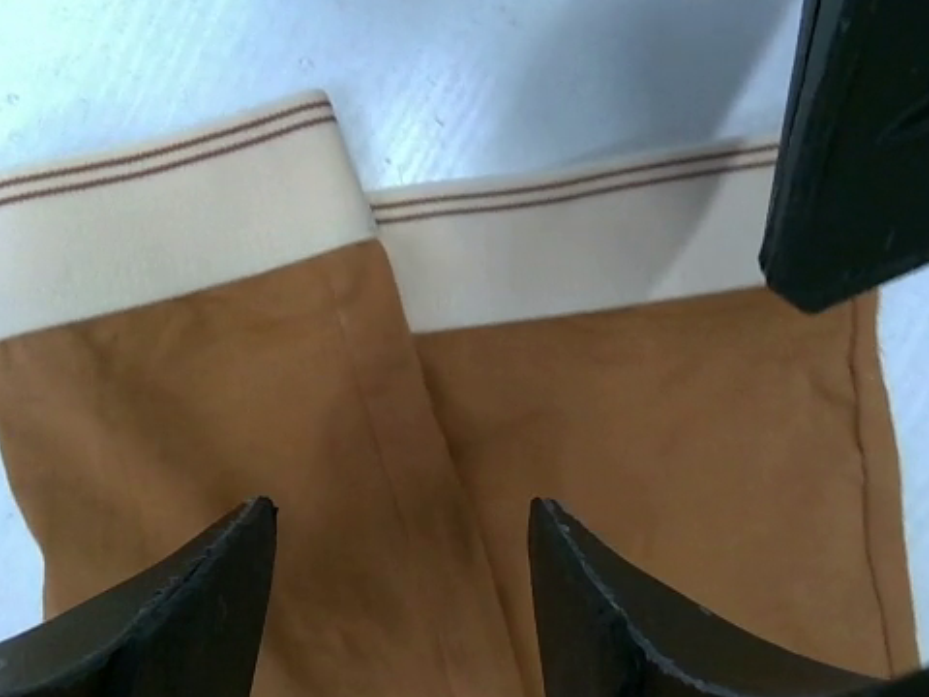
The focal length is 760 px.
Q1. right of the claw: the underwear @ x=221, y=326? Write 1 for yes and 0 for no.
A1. 0

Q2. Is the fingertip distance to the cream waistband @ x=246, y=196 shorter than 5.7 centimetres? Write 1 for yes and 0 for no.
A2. 0

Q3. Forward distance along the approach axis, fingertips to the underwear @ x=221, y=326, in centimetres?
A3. 5 centimetres.

